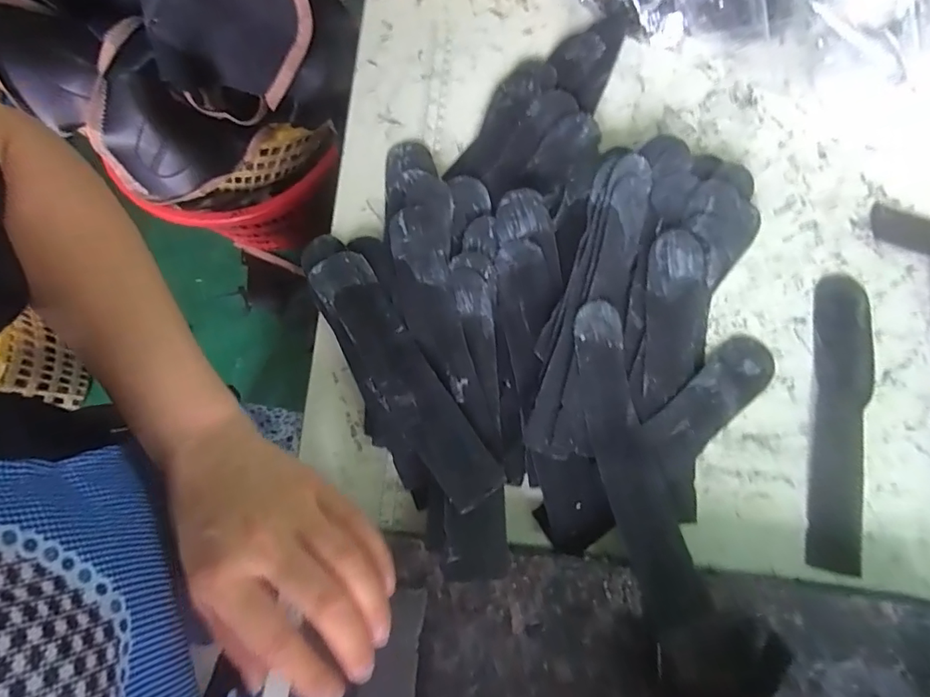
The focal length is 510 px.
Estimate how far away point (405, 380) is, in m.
0.322
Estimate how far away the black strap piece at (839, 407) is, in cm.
32.6
